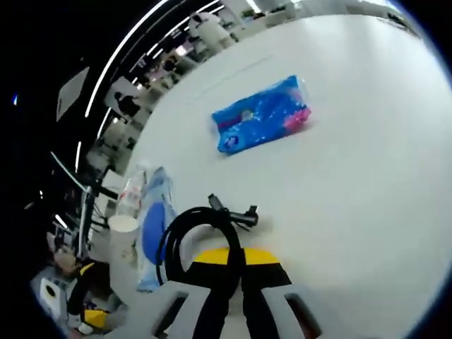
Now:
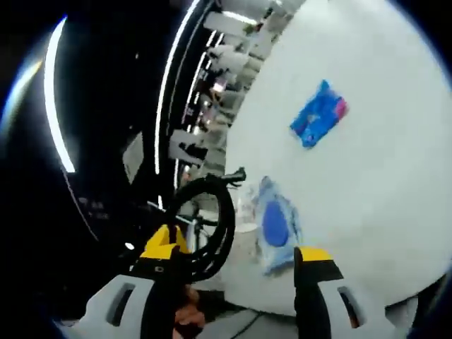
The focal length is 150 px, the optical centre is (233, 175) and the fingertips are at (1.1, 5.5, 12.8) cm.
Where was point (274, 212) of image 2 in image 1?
[157, 216]
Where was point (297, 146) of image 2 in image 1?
[211, 146]
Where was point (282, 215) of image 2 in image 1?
[163, 226]
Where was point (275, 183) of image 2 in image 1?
[168, 181]
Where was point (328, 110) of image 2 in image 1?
[279, 115]
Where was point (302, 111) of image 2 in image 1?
[239, 102]
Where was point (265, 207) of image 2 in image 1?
[150, 205]
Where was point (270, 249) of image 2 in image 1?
[145, 261]
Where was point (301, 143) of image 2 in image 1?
[218, 144]
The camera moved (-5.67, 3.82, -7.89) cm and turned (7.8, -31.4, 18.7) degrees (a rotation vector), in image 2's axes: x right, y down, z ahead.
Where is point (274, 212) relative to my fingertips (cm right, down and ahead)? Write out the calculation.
Same point in image 1: (157, 216)
Lens distortion: too large to triangulate
Depth ~ 30.7 cm
Right of the camera ~ 8.8 cm
Down from the camera ~ 7.9 cm
Offset = (right, down, depth) - fingertips = (8.8, 7.9, 30.7) - (1.1, 5.5, 12.8) = (7.7, 2.4, 17.9) cm
Between the fingers? no
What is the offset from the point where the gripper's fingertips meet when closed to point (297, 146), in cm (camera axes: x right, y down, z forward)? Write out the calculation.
Same point in image 1: (211, 146)
Lens distortion: too large to triangulate
Depth ~ 29.7 cm
Right of the camera ~ 13.8 cm
Down from the camera ~ -6.3 cm
Offset = (right, down, depth) - fingertips = (13.8, -6.3, 29.7) - (1.1, 5.5, 12.8) = (12.7, -11.8, 16.9) cm
Between the fingers? no
